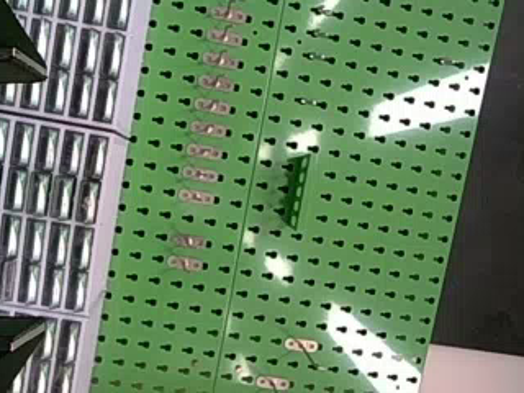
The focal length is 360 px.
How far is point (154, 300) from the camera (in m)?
0.797
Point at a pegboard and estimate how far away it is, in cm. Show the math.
Pixel: (280, 305)
Edge pixels: (127, 169), (453, 221)
Apparent span = sqrt((453 - 127)^2 + (221 - 169)^2) = 330 px
Physical span ≈ 76.1 cm
Distance = focal length * physical span / apparent span = 360 * 76.1 / 330 = 83.0 cm
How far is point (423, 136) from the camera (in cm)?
80.1
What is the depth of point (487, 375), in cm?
94.9
